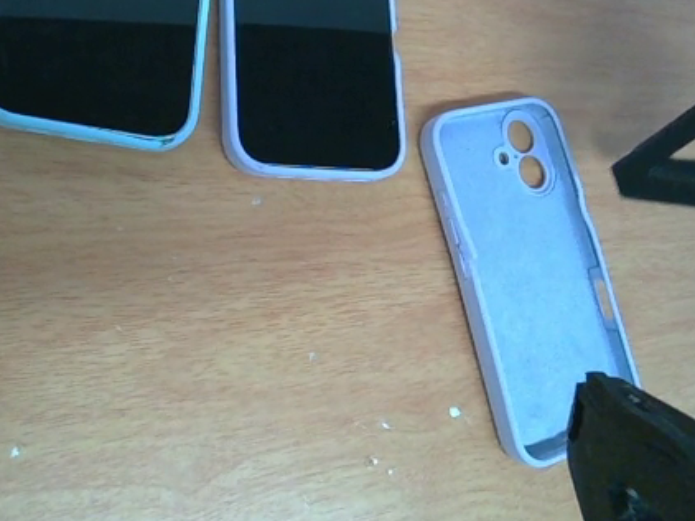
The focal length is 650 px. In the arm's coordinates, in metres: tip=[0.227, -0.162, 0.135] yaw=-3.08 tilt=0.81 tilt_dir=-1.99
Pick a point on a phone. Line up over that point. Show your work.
Phone: at (312, 73)
Going straight down, the gripper lands at: (98, 374)
Error right in the image ≈ 0.071 m
Error up in the image ≈ 0.113 m
Image right, in the arm's axes = (cos(yaw), sin(yaw)) = (cos(-3.08), sin(-3.08)) = (-0.998, -0.062)
Image up, in the arm's axes = (-sin(yaw), cos(yaw)) = (0.062, -0.998)
Move = error right × image right + error up × image up = 0.071 × (-0.998, -0.062) + 0.113 × (0.062, -0.998) = (-0.064, -0.117) m
New position = tip + move = (0.227, -0.162) + (-0.064, -0.117) = (0.163, -0.279) m
Length of the move = √((-0.064)² + (-0.117)²) = 0.133 m
Lined up before moving (within 0.02 m)? 0.133 ≥ 0.02, so no
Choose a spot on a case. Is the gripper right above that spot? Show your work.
Case: at (524, 246)
Going straight down, the gripper lands at: (98, 374)
Error right in the image ≈ 0.182 m
Error up in the image ≈ 0.054 m
Image right, in the arm's axes = (cos(yaw), sin(yaw)) = (cos(-3.08), sin(-3.08)) = (-0.998, -0.062)
Image up, in the arm's axes = (-sin(yaw), cos(yaw)) = (0.062, -0.998)
Move = error right × image right + error up × image up = 0.182 × (-0.998, -0.062) + 0.054 × (0.062, -0.998) = (-0.178, -0.065) m
New position = tip + move = (0.227, -0.162) + (-0.178, -0.065) = (0.049, -0.227) m
Length of the move = √((-0.178)² + (-0.065)²) = 0.189 m
Lined up (within 0.02 m)? 0.189 ≥ 0.02, so no
